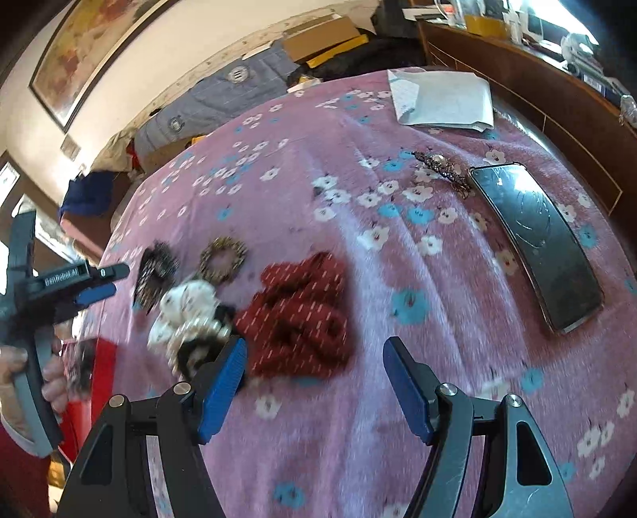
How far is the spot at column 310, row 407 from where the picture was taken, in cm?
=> about 14.7 cm
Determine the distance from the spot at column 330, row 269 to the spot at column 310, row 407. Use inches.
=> about 3.7 in
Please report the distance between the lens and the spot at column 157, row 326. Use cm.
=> about 19.5 cm
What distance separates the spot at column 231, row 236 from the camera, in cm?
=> about 26.1 cm
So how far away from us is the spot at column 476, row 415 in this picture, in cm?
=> about 6.0 cm
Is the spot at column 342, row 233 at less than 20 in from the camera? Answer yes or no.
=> yes
